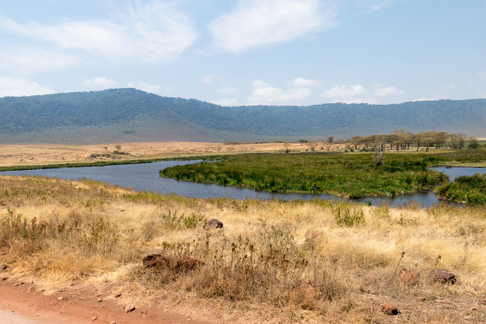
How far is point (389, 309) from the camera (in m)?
4.55
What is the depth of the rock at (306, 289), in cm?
500.0
